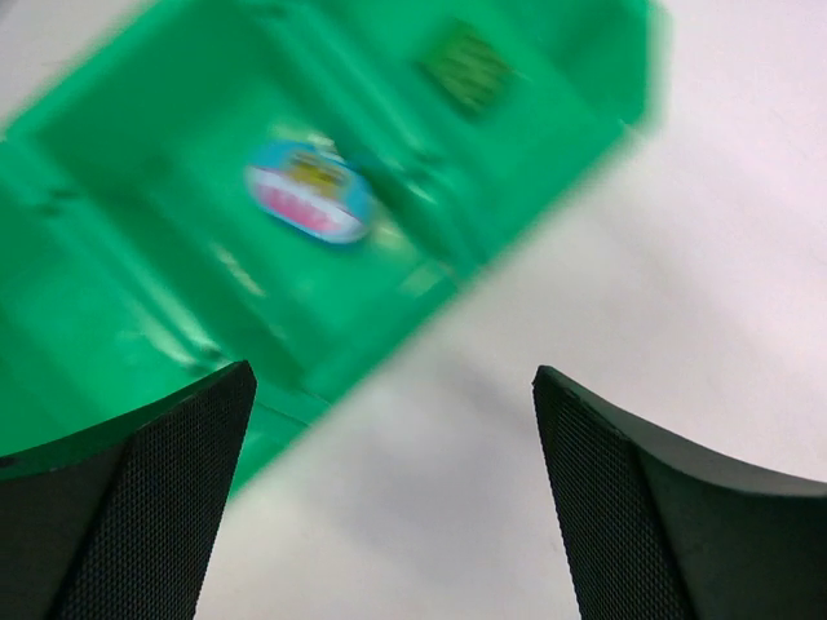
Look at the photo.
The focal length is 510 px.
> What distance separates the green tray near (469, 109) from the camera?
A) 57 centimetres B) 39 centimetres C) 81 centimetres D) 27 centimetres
D
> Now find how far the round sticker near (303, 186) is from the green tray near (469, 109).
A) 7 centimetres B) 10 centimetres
B
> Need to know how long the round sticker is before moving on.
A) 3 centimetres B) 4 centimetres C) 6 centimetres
C
